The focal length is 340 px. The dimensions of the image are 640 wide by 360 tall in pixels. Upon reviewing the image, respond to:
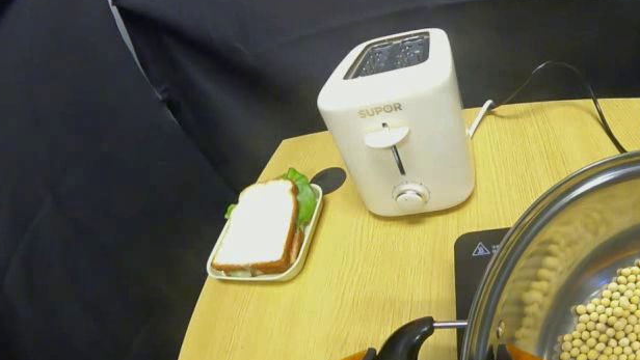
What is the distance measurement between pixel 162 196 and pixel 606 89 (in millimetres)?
839

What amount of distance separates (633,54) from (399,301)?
583mm

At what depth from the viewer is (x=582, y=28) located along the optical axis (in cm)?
35.2

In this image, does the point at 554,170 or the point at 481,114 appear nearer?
the point at 554,170

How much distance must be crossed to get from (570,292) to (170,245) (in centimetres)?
64.5

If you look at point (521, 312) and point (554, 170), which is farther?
point (554, 170)

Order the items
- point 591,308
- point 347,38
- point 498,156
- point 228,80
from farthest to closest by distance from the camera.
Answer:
point 228,80
point 347,38
point 498,156
point 591,308

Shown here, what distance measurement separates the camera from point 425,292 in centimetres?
24.7

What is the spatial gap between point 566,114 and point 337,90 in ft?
1.09

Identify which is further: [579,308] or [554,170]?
[554,170]

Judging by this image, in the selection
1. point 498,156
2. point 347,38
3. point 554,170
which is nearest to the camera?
point 554,170

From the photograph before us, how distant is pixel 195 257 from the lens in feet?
2.11

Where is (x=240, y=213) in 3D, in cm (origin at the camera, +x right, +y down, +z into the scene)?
(-9.3, 3.9, 37.3)

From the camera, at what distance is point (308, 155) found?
50.8 cm

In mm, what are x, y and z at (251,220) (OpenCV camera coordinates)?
(-76, 47, 357)

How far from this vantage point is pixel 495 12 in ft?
1.29

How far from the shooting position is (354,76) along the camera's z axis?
279mm

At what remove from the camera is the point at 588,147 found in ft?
0.97

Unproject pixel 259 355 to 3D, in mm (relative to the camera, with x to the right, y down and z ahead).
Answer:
(-70, 173, 265)

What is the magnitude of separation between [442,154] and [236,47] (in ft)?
1.43

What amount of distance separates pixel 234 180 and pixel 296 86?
288 millimetres

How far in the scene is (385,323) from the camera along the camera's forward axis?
0.24 metres

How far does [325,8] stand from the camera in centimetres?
45.6
